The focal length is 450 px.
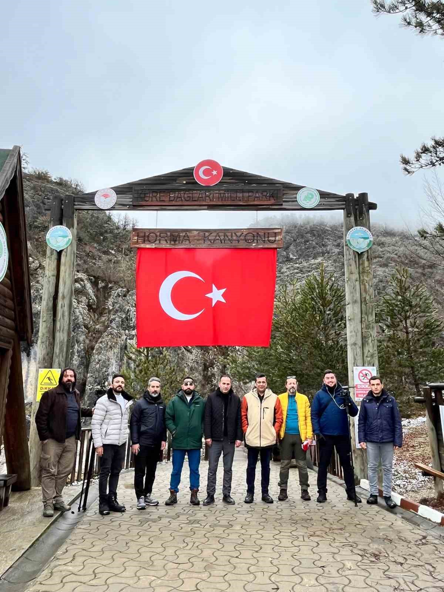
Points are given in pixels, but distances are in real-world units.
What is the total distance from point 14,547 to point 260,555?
93.1 inches

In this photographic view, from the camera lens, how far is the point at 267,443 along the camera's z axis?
6.82 metres

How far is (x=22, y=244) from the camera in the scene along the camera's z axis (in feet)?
20.8

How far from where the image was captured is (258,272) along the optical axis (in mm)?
8258

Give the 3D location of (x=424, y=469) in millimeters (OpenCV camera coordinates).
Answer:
(2921, 2501, 6539)

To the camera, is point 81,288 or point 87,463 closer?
point 87,463

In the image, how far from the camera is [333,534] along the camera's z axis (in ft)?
16.1

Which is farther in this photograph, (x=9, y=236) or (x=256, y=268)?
(x=256, y=268)

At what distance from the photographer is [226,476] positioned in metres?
6.86

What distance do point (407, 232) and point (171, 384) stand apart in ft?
171

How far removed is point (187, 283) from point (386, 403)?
385 centimetres

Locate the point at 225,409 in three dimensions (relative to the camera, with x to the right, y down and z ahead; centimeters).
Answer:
(5, 172, 687)

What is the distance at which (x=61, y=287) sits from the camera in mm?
8219

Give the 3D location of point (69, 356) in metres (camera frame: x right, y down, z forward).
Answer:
(-2.70, 1.08, 8.05)

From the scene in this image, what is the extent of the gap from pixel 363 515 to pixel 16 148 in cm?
642

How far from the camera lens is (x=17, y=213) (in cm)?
623

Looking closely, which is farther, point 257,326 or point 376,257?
point 376,257

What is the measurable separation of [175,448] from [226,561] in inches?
110

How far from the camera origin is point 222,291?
8.16 m

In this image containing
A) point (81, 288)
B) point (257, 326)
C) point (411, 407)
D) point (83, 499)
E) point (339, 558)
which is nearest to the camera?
point (339, 558)

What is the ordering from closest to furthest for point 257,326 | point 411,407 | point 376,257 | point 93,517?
1. point 93,517
2. point 257,326
3. point 411,407
4. point 376,257

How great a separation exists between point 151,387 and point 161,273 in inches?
91.6

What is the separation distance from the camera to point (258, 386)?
696 cm
